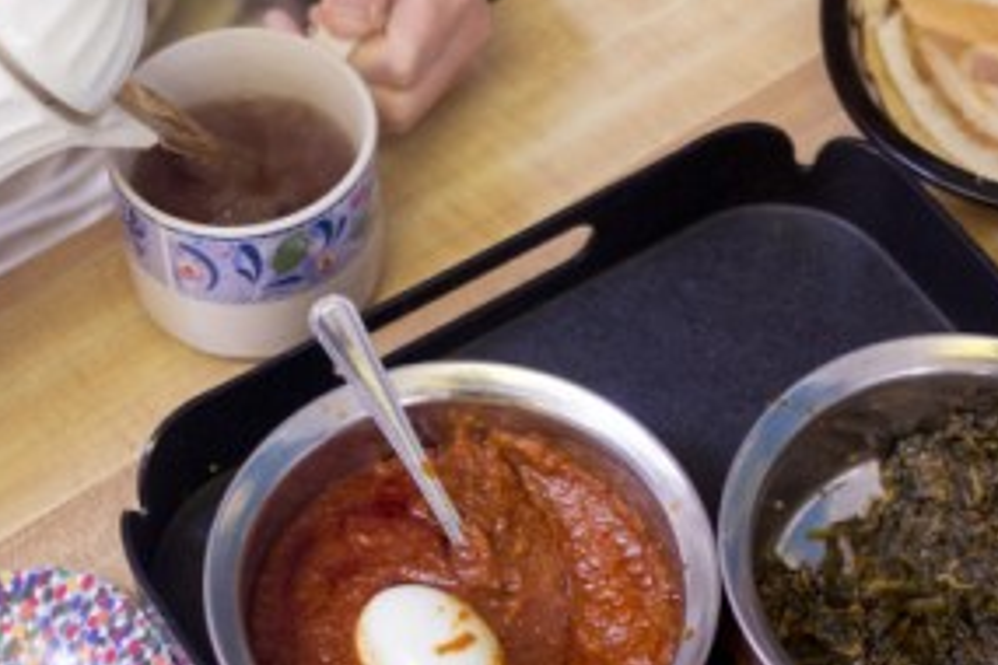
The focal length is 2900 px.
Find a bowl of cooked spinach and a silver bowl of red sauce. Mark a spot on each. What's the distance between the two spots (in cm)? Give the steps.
Bowl of cooked spinach: at (968, 575), depth ≈ 78.6 cm
Silver bowl of red sauce: at (523, 572), depth ≈ 79.3 cm
Gap across the image ≈ 12.1 cm
Depth gap = 79.3 − 78.6 = 0.7 cm
Distance = √(gap across the image² + depth gap²) = √(12.1² + 0.7²) = 12.1 cm
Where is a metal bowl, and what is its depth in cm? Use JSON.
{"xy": [362, 446], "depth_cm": 80.7}
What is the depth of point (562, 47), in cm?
95.3
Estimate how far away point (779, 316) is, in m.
0.881
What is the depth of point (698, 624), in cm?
76.4
